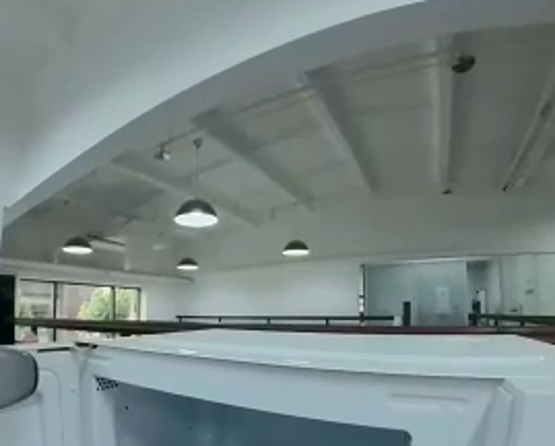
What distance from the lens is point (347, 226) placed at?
530.5 cm

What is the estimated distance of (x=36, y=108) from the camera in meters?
2.747

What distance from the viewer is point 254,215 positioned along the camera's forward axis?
17.178 ft

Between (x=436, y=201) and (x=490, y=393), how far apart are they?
213.26 inches

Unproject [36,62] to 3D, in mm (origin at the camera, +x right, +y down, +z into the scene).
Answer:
(-2379, -1830, 2633)

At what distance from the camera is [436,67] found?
2820 mm

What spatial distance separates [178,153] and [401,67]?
2720mm

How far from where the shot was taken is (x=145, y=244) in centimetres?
485.6

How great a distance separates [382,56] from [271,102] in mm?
1198

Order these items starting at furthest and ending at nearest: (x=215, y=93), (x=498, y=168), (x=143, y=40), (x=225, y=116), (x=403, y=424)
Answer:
1. (x=498, y=168)
2. (x=225, y=116)
3. (x=143, y=40)
4. (x=215, y=93)
5. (x=403, y=424)

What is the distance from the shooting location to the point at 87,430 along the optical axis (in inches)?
9.02

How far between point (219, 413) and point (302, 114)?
3587mm

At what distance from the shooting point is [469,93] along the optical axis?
3103 millimetres

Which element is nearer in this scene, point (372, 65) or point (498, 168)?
point (372, 65)

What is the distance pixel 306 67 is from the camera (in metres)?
1.517

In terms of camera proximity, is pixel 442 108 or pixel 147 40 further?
pixel 442 108

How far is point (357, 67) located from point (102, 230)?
4288 mm

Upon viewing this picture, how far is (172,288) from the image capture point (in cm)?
491.5

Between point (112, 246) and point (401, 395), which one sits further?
point (112, 246)

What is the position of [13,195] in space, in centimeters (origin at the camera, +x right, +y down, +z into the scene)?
(-267.4, -43.3, 259.1)

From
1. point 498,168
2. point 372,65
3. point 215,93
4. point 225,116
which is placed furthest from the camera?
point 498,168

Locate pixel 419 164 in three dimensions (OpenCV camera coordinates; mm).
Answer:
(2029, -879, 4514)

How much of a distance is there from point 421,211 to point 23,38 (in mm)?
5590
